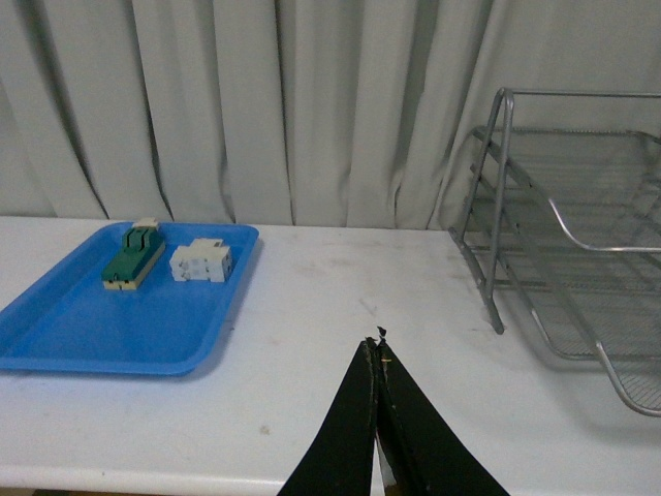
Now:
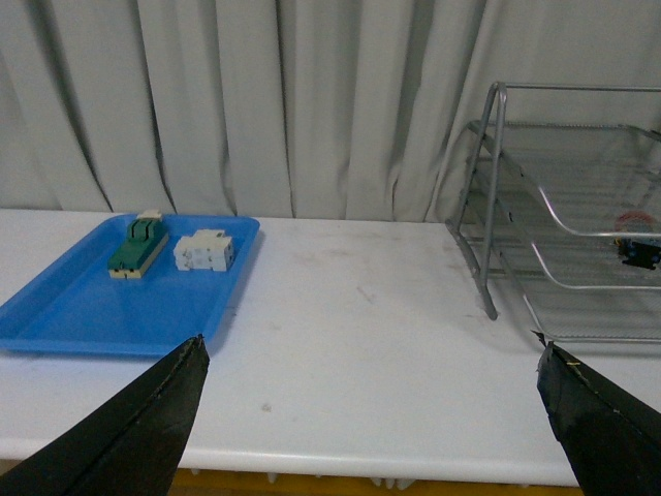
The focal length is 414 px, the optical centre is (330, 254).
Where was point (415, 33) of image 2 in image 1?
[419, 37]
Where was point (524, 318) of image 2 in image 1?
[531, 333]
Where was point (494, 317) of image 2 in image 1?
[500, 331]
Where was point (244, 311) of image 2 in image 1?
[242, 325]
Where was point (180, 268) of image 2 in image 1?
[176, 279]
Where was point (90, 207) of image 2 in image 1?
[85, 214]
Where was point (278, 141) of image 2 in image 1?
[277, 147]
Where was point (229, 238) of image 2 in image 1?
[227, 247]
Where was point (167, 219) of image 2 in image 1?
[164, 227]
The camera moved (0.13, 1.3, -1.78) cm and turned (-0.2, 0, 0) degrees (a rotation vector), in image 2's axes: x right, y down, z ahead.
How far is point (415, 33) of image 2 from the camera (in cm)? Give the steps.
Match in image 1: (419, 37)
Lens distortion: small
With the camera's turn undone = (419, 37) rotated by (0.2, 0, 0) degrees = (419, 35)
Disparity in x = 419 - 415 = 4 px, too small to triangulate
Estimated depth ≈ 58.5 cm
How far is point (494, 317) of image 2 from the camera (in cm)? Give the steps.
Match in image 1: (500, 331)
Lens distortion: small
With the camera's turn undone = (500, 331) rotated by (0.2, 0, 0) degrees = (500, 330)
Disparity in y = 330 - 317 = 13 px
Pixels from centre = 330 - 254 = 76 px
Depth = (focal length × move down - pixels from centre × move ahead) / disparity = (414 × 1.3 - 76 × (-1.78)) / 13 = (538.2 - (-135.28)) / 13 = 673.48 / 13 = 51.8 cm
